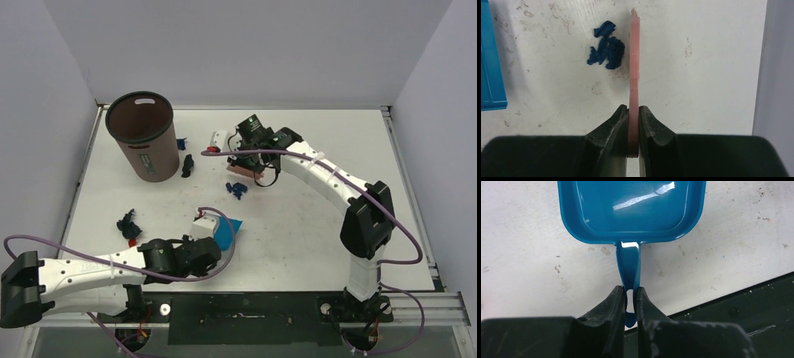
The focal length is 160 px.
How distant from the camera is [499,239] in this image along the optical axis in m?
0.179

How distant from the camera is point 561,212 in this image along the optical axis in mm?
129

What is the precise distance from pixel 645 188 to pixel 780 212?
0.546ft

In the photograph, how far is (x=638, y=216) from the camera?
0.149 metres

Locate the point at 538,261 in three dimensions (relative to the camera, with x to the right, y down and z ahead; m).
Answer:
(-0.116, -0.012, 0.188)

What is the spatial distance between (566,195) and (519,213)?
0.081m

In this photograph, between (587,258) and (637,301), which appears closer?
(637,301)

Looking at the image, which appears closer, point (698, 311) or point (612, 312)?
point (612, 312)

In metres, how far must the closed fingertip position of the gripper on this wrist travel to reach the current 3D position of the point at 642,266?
0.052

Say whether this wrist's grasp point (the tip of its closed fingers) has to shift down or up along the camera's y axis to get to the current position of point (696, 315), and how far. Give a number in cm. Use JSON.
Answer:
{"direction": "down", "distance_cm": 4.2}

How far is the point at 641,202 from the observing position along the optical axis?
0.478 ft

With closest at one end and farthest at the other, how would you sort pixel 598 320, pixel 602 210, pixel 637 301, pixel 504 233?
1. pixel 598 320
2. pixel 637 301
3. pixel 602 210
4. pixel 504 233

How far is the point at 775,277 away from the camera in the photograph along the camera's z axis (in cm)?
20.5

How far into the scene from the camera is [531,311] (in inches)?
7.99

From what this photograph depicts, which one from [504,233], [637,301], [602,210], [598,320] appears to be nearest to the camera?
[598,320]

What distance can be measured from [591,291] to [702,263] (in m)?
0.142

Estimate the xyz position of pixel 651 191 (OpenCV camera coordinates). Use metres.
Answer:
(0.014, -0.072, 0.143)

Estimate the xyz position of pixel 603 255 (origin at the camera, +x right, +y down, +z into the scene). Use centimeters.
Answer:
(-3.9, -1.9, 18.9)

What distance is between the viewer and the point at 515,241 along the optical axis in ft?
0.593

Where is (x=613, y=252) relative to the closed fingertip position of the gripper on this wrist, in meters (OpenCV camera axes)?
(-0.022, -0.040, 0.040)

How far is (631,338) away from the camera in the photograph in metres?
0.218

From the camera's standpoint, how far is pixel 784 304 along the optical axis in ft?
0.708

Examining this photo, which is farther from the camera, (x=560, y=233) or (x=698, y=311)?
(x=698, y=311)

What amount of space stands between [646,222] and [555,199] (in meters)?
0.105

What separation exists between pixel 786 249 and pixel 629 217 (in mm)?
201

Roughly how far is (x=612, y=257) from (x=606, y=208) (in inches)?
2.36

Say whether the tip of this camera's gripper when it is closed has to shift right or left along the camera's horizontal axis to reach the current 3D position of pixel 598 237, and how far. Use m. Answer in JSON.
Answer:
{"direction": "left", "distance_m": 0.030}
